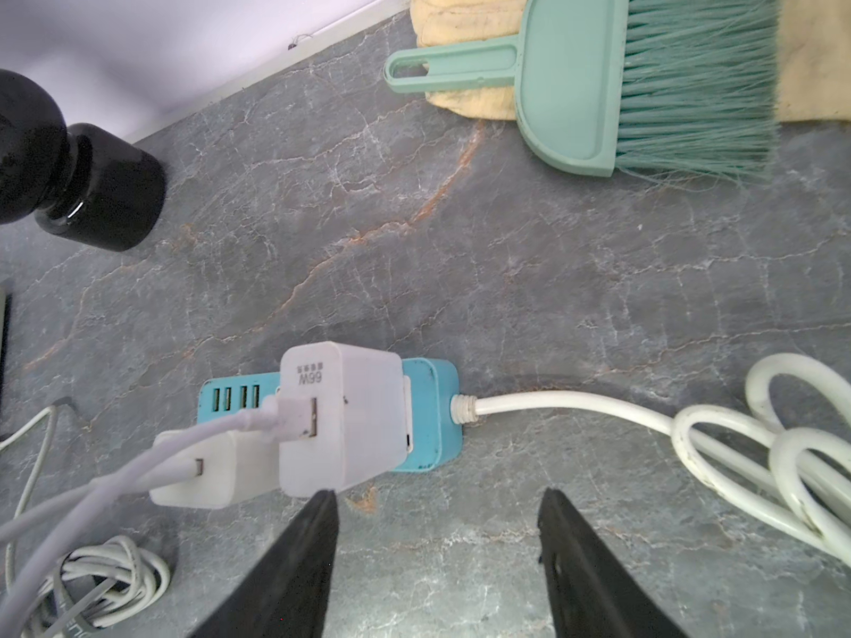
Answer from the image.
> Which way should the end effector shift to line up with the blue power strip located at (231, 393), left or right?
Left.
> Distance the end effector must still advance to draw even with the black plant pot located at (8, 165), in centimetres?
Around 18.8 centimetres forward.
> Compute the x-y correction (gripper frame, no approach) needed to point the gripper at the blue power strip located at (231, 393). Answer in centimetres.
Shift 12.0 centimetres to the left and 4.7 centimetres down.
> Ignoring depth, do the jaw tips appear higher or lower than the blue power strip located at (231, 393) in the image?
The jaw tips are lower in the image.
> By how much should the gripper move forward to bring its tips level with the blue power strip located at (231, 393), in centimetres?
Still 10.7 centimetres.
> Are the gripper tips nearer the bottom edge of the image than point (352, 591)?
No.
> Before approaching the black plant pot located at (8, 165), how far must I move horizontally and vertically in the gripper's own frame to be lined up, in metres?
The in-plane displacement from the gripper axis to the black plant pot located at (8, 165) amounts to 0.284 metres to the left and 0.064 metres up.
